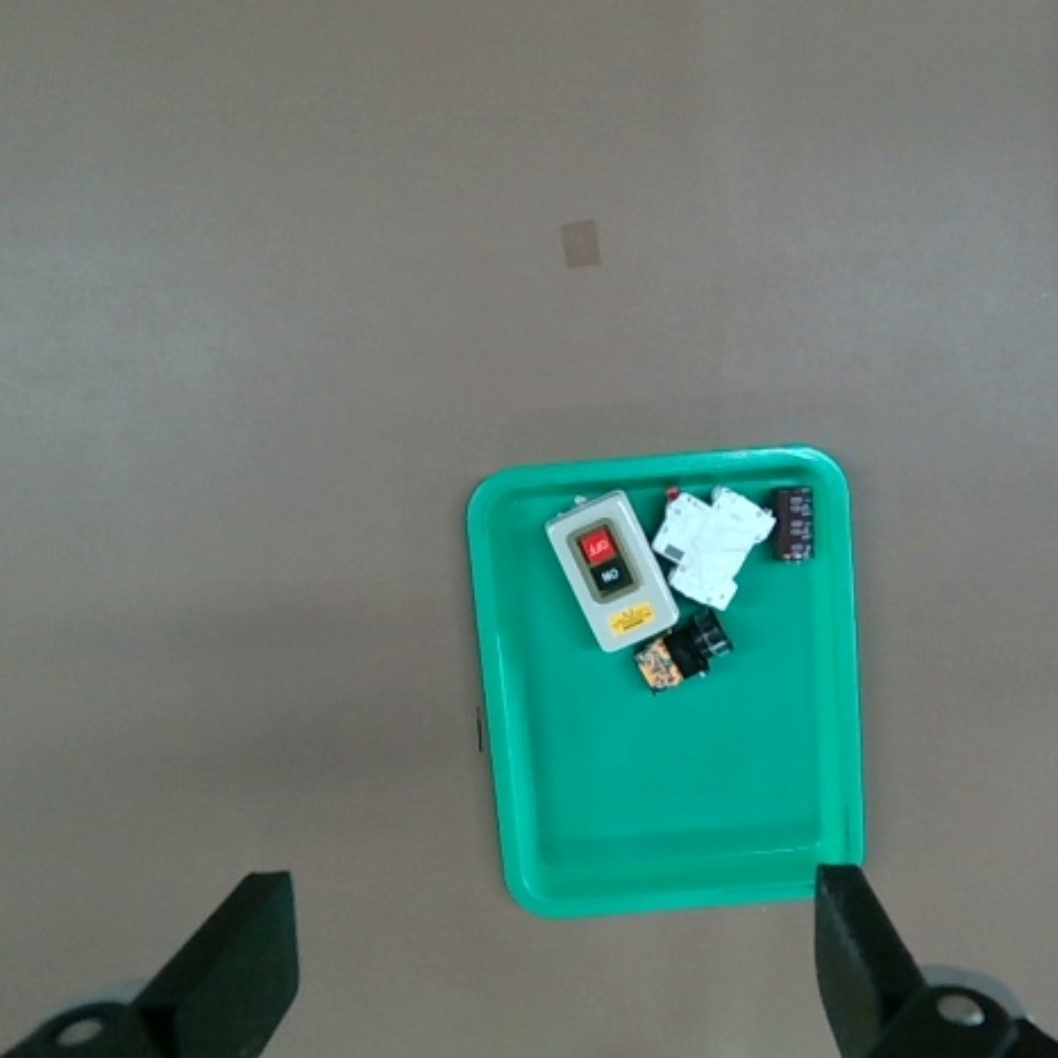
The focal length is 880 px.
The depth at the green tray is 661 millimetres.
To fit around the green tray, the fingers should spread 262 millimetres.
